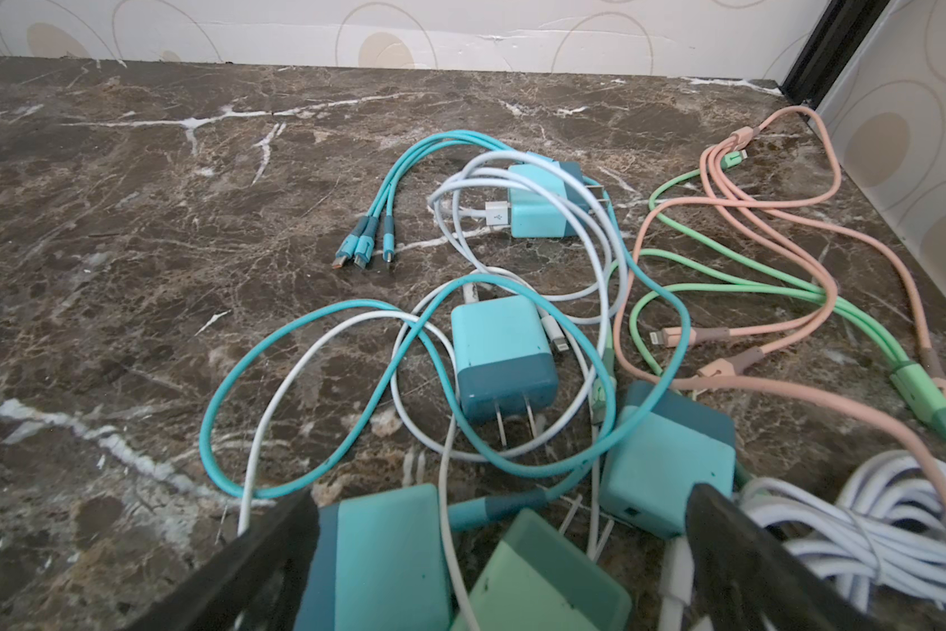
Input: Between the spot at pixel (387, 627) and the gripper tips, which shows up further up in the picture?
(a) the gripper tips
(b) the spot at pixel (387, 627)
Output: a
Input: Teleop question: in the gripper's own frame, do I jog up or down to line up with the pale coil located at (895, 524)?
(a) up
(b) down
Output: b
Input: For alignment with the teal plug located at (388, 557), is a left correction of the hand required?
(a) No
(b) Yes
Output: b
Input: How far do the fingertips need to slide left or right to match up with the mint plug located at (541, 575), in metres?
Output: 0.012m to the right
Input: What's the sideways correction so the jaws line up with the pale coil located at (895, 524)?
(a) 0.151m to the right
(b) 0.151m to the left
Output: a
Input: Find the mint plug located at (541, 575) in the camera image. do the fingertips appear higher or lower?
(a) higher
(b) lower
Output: a
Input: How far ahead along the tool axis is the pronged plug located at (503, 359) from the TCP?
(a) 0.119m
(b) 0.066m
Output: b
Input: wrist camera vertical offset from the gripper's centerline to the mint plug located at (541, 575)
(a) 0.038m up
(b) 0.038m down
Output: b
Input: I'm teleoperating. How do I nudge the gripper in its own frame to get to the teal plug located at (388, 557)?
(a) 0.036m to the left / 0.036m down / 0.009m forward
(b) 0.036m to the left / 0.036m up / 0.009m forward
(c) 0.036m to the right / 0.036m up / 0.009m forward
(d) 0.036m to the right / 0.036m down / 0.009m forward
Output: a
